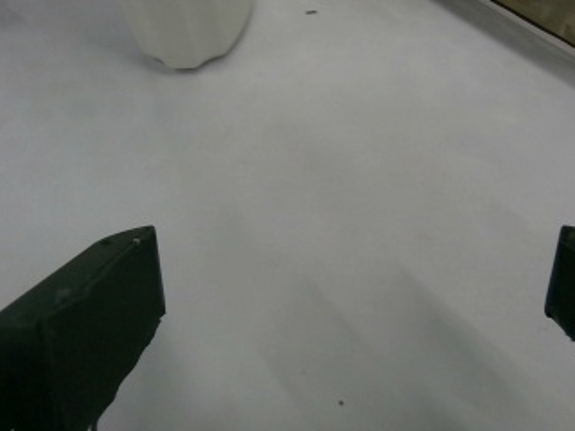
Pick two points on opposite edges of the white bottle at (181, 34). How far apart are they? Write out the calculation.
Actual span ≈ 4.6 cm
Edge pixels: (133, 34), (239, 34)
Span in the image = 239 - 133 = 106 px
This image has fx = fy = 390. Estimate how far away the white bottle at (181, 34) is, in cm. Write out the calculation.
Depth = focal length × actual span / span in the image = 390 × 4.6 / 106 = 16.9 cm
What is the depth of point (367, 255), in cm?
13.8
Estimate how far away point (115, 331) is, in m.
0.07
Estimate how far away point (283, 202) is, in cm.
14.8
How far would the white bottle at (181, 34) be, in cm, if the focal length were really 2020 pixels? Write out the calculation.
Depth = focal length × actual span / span in the image = 2020 × 4.6 / 106 = 87.7 cm
